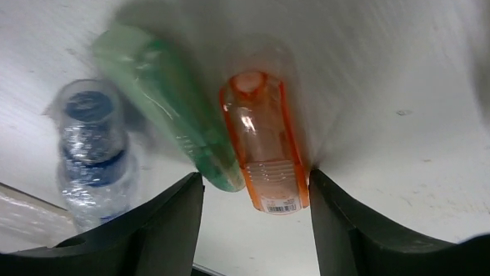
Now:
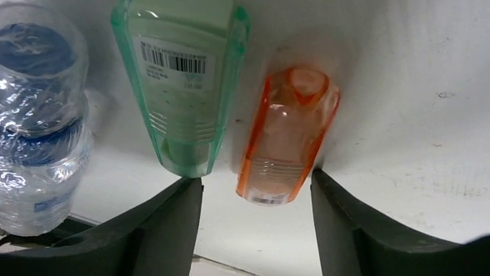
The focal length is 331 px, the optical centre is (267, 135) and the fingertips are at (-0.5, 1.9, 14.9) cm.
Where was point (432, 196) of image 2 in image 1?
[456, 216]
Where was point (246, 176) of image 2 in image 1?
[251, 186]
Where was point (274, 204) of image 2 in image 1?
[290, 211]
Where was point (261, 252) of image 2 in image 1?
out of view
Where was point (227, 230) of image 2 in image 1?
[274, 259]
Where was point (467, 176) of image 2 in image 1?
[478, 191]
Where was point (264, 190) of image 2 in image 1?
[272, 196]
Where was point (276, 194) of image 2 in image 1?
[285, 199]
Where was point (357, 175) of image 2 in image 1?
[366, 194]
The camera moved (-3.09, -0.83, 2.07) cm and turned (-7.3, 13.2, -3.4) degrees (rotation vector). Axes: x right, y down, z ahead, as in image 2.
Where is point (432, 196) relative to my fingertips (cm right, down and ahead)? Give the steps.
Match in image 1: (456, 216)
Lens distortion: small
With the camera's turn undone = (456, 216) rotated by (7.3, -13.2, 3.4) degrees = (359, 175)
Disparity in x = 359 - 432 = -73 px
Pixels from centre = 359 - 267 = 92 px
Depth = (focal length * move right - pixels from centre * move ahead) / disparity = (331 * (-3.09) - 92 * 2.07) / (-73) = (-1022.79 - 190.44) / (-73) = -1213.23 / (-73) = 16.6 cm
Right of the camera = (x - centre x) * depth / focal length = (432 - 267) * 16.6 / 331 = 8.3 cm
Down from the camera = (y - centre y) * depth / focal length = (196 - 135) * 16.6 / 331 = 3.1 cm
From the fingertips = (right, down, depth) - fingertips = (8.3, 3.1, 16.6) - (-0.5, 1.9, 14.9) = (8.8, 1.2, 1.7) cm
Between the fingers? no
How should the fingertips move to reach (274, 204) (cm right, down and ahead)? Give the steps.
Match in image 1: (290, 211)
Lens distortion: small
With the camera's turn undone = (290, 211) rotated by (7.3, -13.2, 3.4) degrees = (210, 167)
Disparity in x = 210 - 274 = -64 px
Pixels from centre = 210 - 267 = -57 px
Depth = (focal length * move right - pixels from centre * move ahead) / disparity = (331 * (-3.09) - (-57) * 2.07) / (-64) = (-1022.79 - (-117.99)) / (-64) = -904.8 / (-64) = 14.1 cm
Right of the camera = (x - centre x) * depth / focal length = (274 - 267) * 14.1 / 331 = 0.3 cm
Down from the camera = (y - centre y) * depth / focal length = (204 - 135) * 14.1 / 331 = 2.9 cm
From the fingertips = (right, down, depth) - fingertips = (0.3, 2.9, 14.1) - (-0.5, 1.9, 14.9) = (0.8, 1.0, -0.8) cm
Between the fingers? yes
